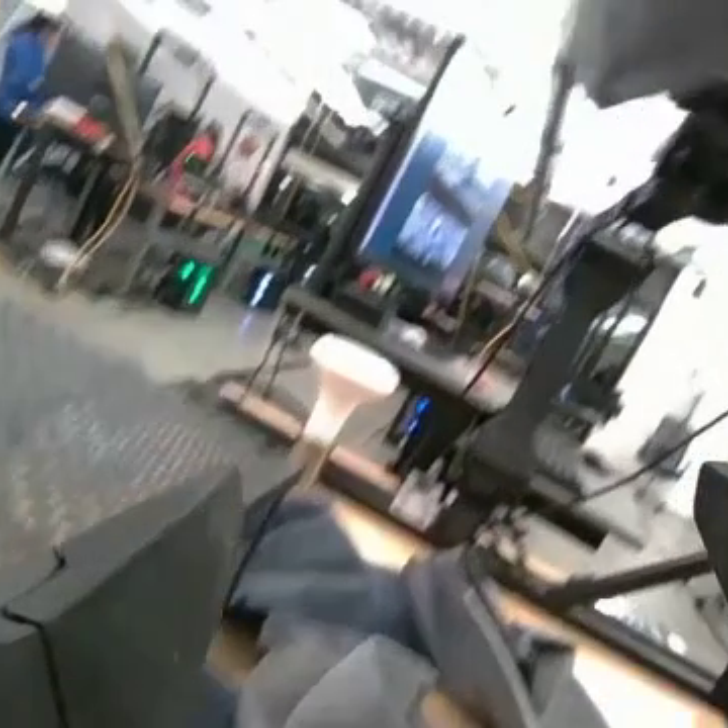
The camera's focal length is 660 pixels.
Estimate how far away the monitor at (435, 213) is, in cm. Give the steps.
Physical size ≈ 43.7 cm
Opposite edges: (403, 279), (493, 96)
Size in the image = √((493 - 403)² + (279 - 96)²) = 204 px
Distance = focal length × physical size / size in the image = 660 × 43.7 / 204 = 141.4 cm
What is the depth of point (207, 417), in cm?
41.7
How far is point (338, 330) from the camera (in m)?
1.250
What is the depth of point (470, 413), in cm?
117.5
